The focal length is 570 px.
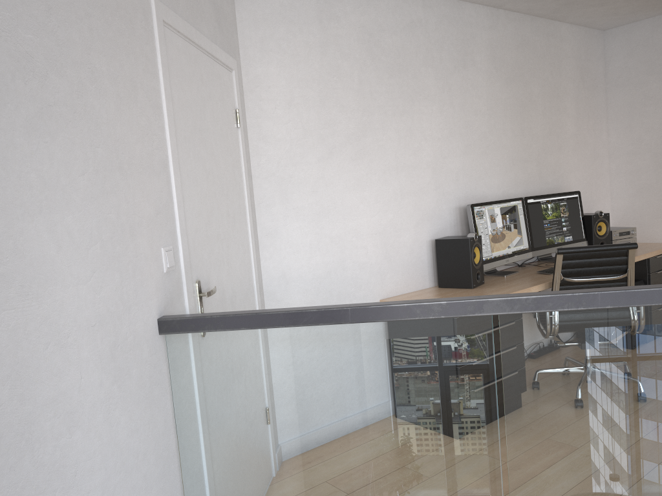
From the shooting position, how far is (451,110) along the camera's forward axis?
13.0 feet

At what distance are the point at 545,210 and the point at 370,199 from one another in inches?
68.0

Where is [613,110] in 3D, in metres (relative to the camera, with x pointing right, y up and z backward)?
(2.60, 1.26, -5.26)

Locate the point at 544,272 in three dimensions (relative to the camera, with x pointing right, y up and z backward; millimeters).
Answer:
(1491, -170, -4014)

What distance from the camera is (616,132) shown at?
527cm

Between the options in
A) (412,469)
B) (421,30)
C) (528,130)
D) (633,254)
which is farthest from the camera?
(528,130)

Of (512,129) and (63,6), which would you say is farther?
(512,129)

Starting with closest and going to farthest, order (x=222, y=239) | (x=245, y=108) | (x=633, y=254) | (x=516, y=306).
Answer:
1. (x=516, y=306)
2. (x=222, y=239)
3. (x=245, y=108)
4. (x=633, y=254)

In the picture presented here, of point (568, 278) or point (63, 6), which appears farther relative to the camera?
point (568, 278)

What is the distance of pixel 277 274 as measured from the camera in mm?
3118

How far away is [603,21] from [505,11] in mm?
1178

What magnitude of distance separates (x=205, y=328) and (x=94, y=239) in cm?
46

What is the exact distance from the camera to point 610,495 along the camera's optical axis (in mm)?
1664

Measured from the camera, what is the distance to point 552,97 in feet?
15.6

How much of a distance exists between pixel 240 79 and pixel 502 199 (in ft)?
7.61

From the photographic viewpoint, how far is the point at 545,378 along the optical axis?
1652mm

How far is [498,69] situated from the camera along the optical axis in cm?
429

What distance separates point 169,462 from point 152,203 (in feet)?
2.62

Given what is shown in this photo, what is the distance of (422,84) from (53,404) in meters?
3.17

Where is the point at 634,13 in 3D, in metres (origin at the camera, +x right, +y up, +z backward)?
(2.52, 1.94, -4.75)

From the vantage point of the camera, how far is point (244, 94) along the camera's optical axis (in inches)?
117

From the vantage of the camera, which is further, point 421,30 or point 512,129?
point 512,129

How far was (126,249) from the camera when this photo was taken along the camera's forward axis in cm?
159
